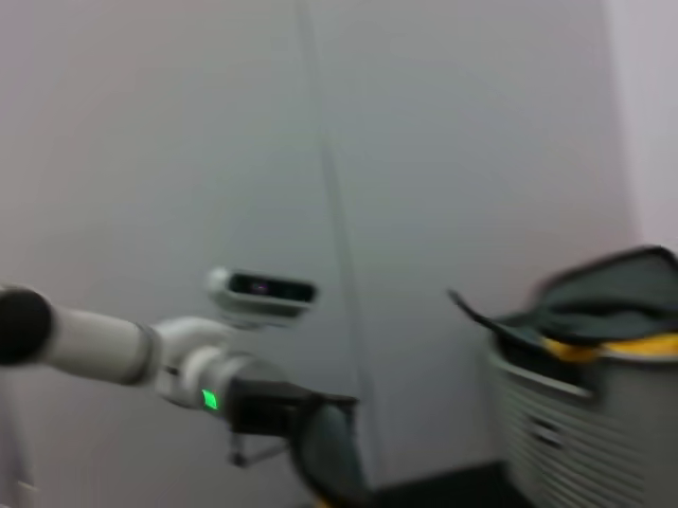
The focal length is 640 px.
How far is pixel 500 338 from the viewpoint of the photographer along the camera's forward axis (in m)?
0.67

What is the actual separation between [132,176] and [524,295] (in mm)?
504

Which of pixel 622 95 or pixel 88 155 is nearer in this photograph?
pixel 88 155

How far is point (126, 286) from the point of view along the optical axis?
0.73 metres

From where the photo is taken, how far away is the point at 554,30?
837 mm

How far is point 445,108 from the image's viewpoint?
80.9 cm

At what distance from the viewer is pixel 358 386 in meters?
0.79

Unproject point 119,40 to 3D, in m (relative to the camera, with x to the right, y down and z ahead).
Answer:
(-0.257, -0.244, 0.735)

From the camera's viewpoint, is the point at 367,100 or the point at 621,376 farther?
the point at 367,100

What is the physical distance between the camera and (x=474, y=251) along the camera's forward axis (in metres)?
0.82

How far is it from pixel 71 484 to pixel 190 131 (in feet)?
1.37

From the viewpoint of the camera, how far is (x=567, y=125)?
84.0cm

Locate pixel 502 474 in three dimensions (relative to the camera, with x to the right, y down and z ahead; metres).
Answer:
(0.182, 0.255, 0.753)

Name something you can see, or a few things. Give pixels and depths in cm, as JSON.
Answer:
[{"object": "storage box", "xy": [592, 422], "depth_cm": 50.3}]

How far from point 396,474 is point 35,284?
0.48 metres

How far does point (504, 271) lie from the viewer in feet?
2.71

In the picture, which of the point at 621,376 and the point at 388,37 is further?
the point at 388,37

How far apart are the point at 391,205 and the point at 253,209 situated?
0.557 feet
